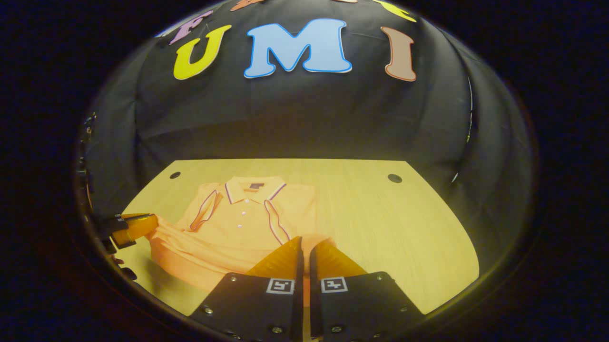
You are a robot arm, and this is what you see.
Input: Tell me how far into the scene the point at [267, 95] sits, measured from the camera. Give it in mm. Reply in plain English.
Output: About 418mm from the camera.
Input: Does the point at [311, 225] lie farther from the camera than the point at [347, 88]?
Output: no
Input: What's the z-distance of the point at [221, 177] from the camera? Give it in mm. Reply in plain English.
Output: Estimated at 451mm.
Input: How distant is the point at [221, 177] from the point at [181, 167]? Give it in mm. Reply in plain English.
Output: The distance is about 268mm.
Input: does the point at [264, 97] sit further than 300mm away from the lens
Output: yes
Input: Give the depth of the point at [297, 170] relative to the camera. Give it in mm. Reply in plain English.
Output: Estimated at 496mm.
